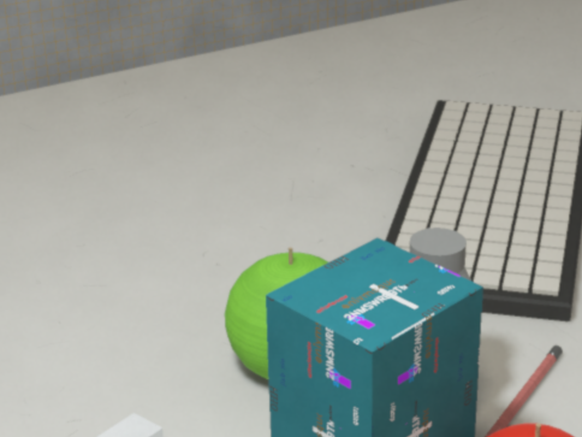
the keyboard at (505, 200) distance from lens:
98.3 cm.
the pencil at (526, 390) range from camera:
79.8 cm.
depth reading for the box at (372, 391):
63.1 cm.
